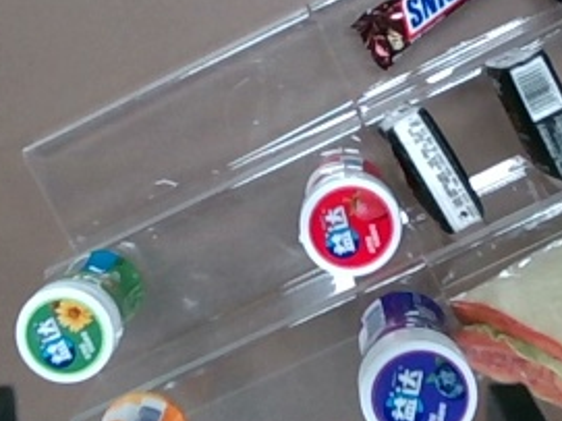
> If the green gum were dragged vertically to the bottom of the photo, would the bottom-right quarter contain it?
no
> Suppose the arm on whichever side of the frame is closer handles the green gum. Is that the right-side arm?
no
